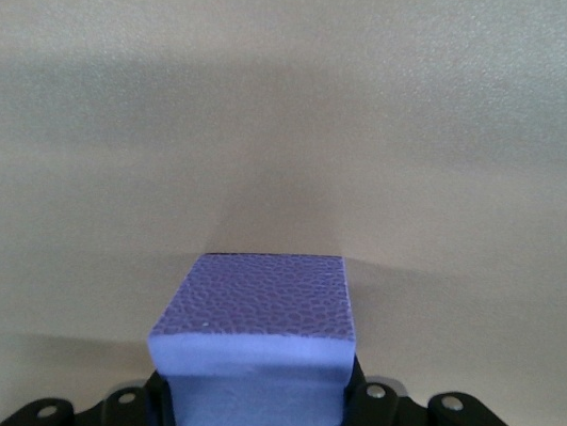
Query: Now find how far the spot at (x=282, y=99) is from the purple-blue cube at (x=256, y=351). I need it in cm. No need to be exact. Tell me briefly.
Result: Just about 9 centimeters.
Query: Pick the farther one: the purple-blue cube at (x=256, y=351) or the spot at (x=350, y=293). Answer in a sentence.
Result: The farther one is the spot at (x=350, y=293).
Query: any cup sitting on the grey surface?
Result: No, there's no cup in view.
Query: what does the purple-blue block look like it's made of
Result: foam, with a pebbled top
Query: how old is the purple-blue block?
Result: Can't tell its age from a photo.
